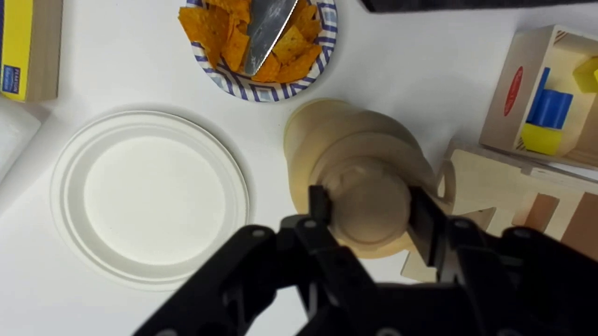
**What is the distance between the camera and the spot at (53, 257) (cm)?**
43.0 centimetres

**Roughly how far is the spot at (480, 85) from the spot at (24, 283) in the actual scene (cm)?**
61.8 centimetres

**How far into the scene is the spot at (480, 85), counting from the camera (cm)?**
40.9 centimetres

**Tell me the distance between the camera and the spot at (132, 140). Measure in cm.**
39.5 centimetres

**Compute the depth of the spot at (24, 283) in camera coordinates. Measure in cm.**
43.8 centimetres

